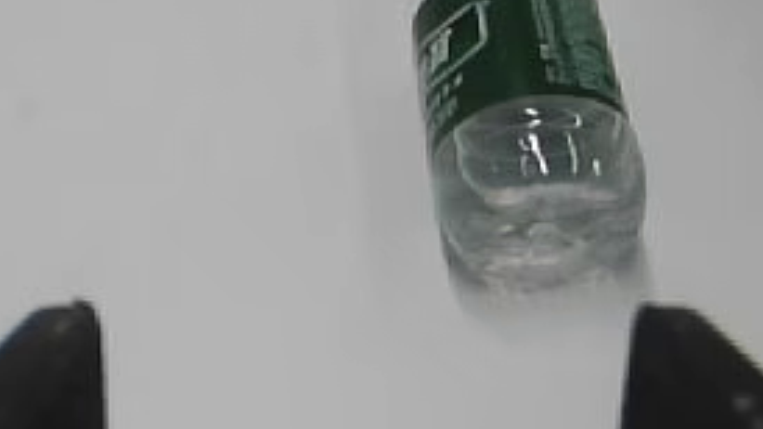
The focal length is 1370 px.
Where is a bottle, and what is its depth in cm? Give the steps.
Location: (536, 157)
Edges: (418, 64), (601, 24)
Apparent span = sqrt((601 - 418)**2 + (64 - 24)**2) = 187 px
Real span ~ 5.5 cm
Distance from the camera = focal length * real span / apparent span = 1370 * 5.5 / 187 = 40.3 cm
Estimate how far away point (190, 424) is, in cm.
37.7
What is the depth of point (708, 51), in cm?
46.6
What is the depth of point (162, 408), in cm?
38.0
